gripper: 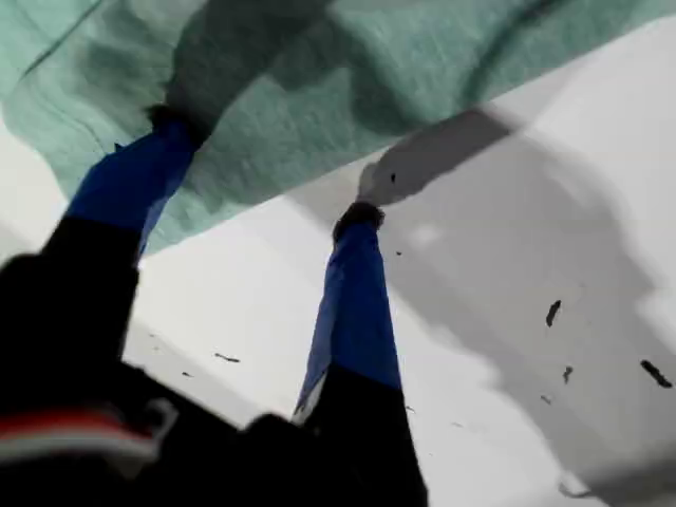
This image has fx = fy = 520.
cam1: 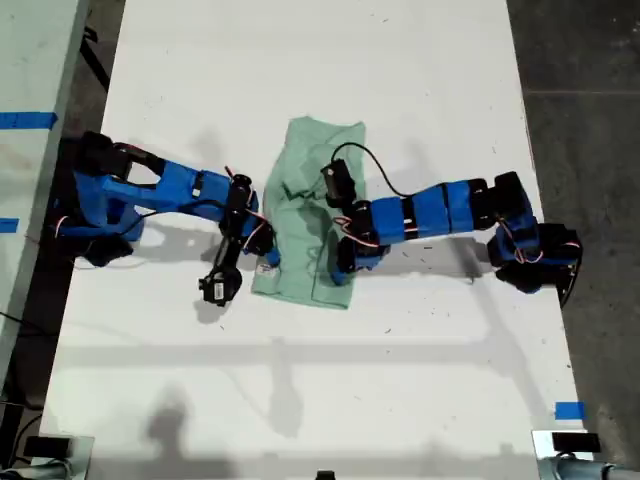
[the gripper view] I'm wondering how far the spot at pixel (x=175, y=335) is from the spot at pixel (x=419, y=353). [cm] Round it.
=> 10 cm
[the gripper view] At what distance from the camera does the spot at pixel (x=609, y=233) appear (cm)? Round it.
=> 13 cm
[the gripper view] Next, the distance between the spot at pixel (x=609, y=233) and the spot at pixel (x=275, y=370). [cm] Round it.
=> 14 cm
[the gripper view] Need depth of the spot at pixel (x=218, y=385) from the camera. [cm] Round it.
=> 25 cm
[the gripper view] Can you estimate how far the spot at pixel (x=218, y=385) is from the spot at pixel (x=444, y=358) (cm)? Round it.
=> 11 cm
